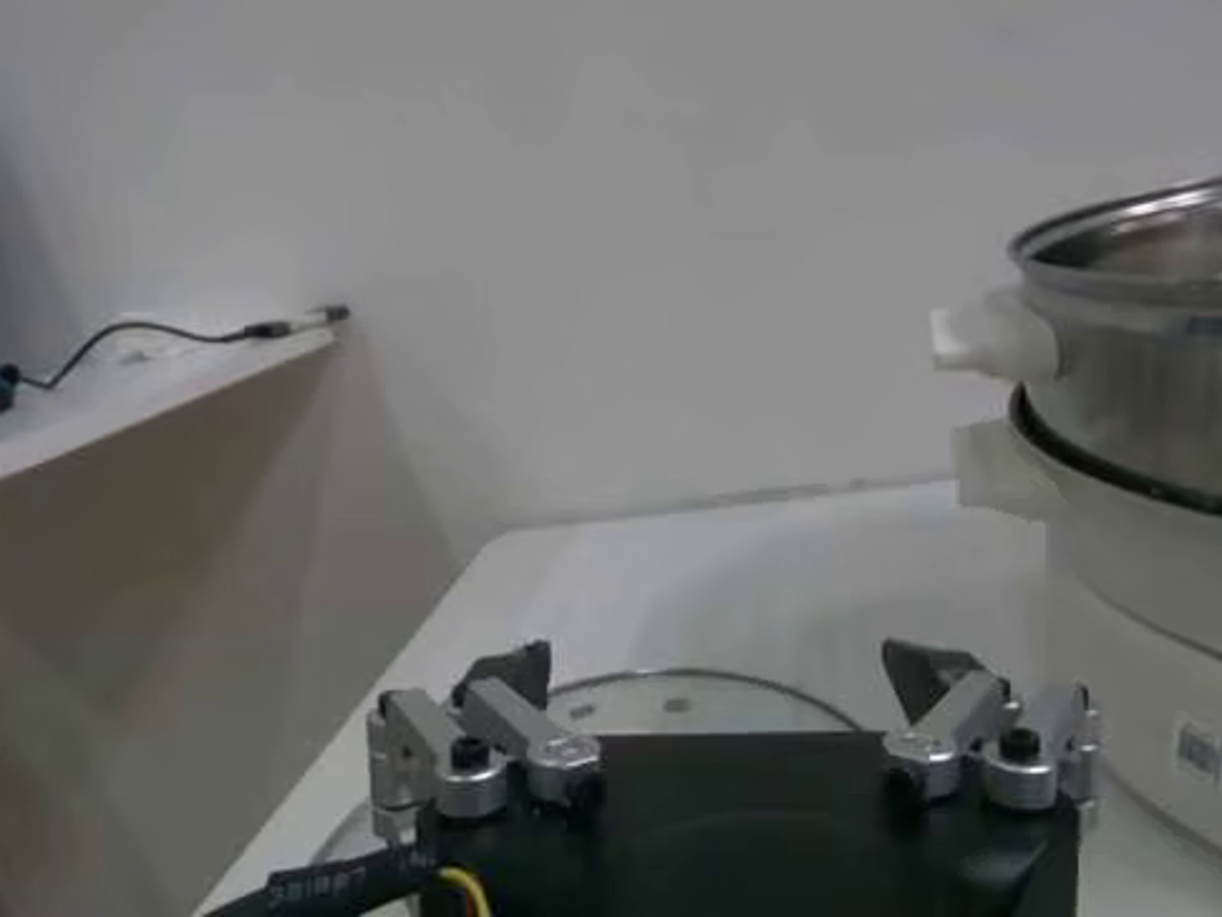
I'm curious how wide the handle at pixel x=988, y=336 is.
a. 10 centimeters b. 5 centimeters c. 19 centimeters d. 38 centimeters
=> b.
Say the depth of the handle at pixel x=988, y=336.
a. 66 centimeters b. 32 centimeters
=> b.
